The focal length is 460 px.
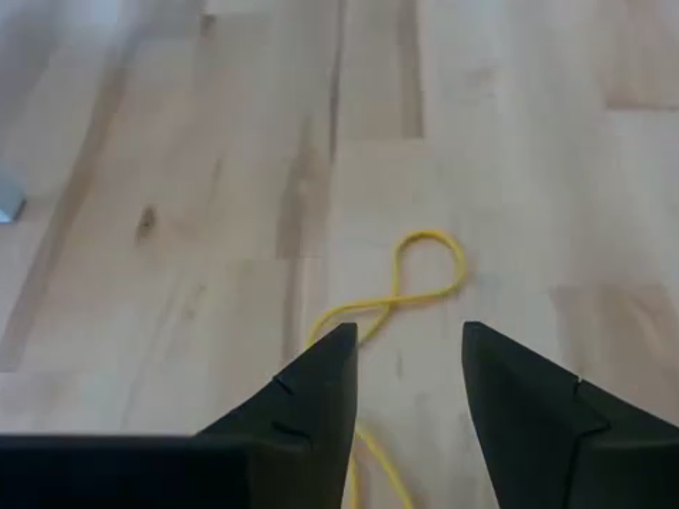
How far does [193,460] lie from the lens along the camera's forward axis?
0.036m

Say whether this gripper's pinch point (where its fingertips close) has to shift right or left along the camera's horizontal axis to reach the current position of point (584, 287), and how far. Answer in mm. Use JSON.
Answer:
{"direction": "right", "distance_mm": 77}

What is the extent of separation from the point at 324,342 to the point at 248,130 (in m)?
0.169

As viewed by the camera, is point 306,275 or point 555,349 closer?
point 555,349

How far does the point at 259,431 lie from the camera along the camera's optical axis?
0.058m

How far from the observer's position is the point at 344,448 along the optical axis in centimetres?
8.5

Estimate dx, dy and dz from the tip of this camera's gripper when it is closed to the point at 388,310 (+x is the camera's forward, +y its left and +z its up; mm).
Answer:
(67, -1, -1)

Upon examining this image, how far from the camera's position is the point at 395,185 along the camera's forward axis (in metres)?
0.205

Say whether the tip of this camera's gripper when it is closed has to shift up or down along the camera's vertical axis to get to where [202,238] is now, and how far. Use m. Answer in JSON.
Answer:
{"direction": "up", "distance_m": 0.027}

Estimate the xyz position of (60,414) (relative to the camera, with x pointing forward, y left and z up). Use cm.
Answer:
(17.2, 10.2, -5.9)

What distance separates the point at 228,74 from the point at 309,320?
0.157m

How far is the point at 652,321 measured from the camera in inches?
6.25

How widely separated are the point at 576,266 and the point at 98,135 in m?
0.240

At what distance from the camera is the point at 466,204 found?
19.5cm

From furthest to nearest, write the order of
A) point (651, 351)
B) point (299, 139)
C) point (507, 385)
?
point (299, 139), point (651, 351), point (507, 385)

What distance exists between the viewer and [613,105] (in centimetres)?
21.3

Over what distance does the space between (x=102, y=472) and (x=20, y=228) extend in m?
0.227

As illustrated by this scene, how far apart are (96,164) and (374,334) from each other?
166 mm

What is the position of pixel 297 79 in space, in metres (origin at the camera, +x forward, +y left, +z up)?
(0.249, 0.022, 0.094)

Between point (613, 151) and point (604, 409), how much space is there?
17.5cm

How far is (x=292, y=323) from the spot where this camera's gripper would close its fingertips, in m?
0.079

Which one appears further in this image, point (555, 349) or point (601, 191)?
point (601, 191)

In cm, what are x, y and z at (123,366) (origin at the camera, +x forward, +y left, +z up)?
(17.9, 8.2, -4.3)

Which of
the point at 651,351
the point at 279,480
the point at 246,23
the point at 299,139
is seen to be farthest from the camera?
the point at 246,23

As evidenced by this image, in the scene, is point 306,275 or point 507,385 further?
point 306,275

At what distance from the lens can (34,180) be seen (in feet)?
0.772

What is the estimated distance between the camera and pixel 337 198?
205mm
